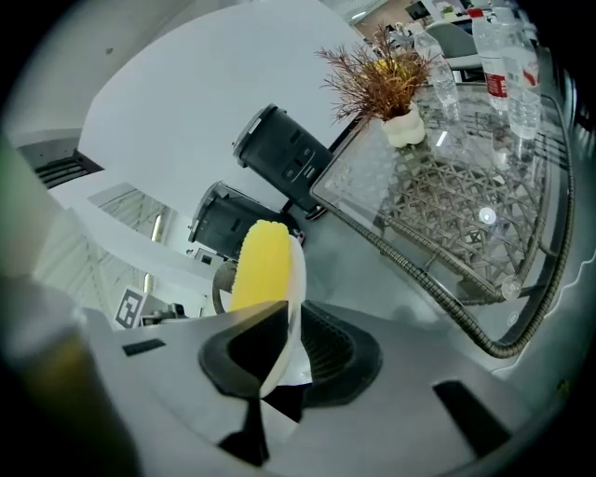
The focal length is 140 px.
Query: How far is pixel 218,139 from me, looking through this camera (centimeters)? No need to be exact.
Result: 138 cm
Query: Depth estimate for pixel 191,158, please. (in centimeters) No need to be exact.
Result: 138 cm
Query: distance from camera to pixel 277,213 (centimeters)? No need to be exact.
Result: 160 cm
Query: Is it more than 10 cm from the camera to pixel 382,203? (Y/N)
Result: Y
